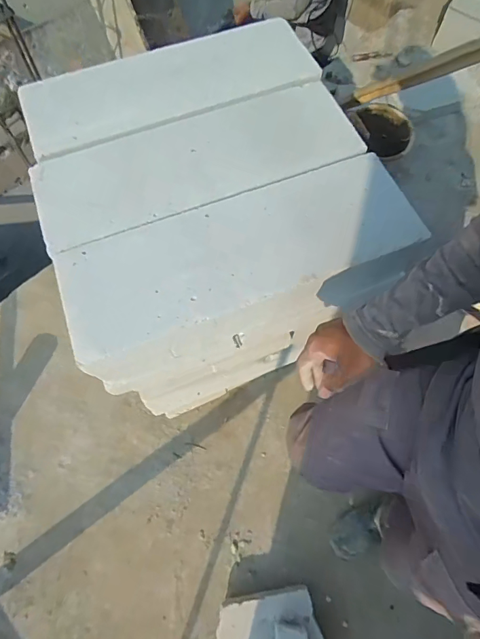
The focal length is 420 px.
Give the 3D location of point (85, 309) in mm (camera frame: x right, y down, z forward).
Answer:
(-237, -20, 648)

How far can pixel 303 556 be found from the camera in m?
1.270

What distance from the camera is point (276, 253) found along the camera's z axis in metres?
0.691

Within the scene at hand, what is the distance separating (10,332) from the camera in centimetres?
150.7

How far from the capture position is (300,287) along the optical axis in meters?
0.662

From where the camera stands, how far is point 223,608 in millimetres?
1169

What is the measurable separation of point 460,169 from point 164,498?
5.526ft

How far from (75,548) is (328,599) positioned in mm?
704

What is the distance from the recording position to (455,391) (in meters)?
0.499

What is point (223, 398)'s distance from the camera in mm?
1401

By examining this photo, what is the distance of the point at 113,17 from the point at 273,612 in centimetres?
165.3

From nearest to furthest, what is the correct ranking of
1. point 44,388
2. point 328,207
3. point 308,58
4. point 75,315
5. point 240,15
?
1. point 75,315
2. point 328,207
3. point 308,58
4. point 44,388
5. point 240,15

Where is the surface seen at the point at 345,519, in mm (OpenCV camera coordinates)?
(292, 541, 1256)

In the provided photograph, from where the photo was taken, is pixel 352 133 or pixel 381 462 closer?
pixel 381 462

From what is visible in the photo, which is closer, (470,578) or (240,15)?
(470,578)

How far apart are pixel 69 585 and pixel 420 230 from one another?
1.277m

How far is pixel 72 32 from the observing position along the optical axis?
140.5 centimetres

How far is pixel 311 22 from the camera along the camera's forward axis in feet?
6.149

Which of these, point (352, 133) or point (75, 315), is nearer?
point (75, 315)

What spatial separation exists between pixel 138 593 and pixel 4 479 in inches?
19.94

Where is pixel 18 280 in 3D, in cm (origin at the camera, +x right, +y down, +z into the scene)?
(-131.3, -24.9, 247.4)

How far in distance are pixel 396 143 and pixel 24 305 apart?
1485 mm

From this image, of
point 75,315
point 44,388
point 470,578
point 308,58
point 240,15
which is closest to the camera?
point 470,578
